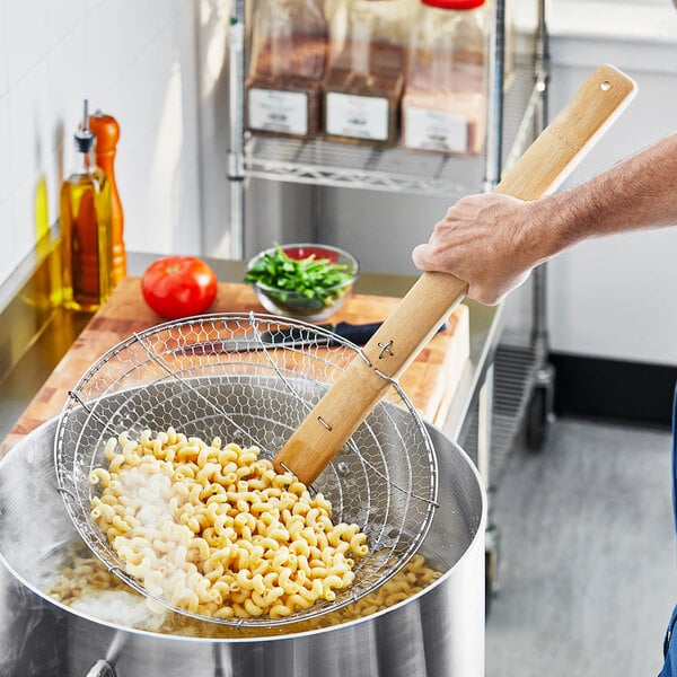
**Compare the depth of the wooden pepper grinder and the metal skimmer basket; which is closer to the camera?**
I'd say the metal skimmer basket.

**the depth at the glass bowl?**
I'd say 2.35 meters.

**How far is the glass bottle with oil near (86, 229) from where the picture was taken?**
That's 2.34 meters.

**How far is the red tomato near (178, 286) away from the wooden pepper grinder near (105, 163)?**
They're about 0.19 meters apart.

**Is it the case that the spot at (115, 419) is closer to the camera than the red tomato? Answer yes or no.**
yes

**Need depth of the spot at (257, 389) from the camera.**
Close to 2.02 meters.

**Give the depth of the spot at (325, 151) relative to the camera.**
2.97 meters or so.

**Tell me the distance from the camera to the spot at (144, 569).**
About 1.79 meters.

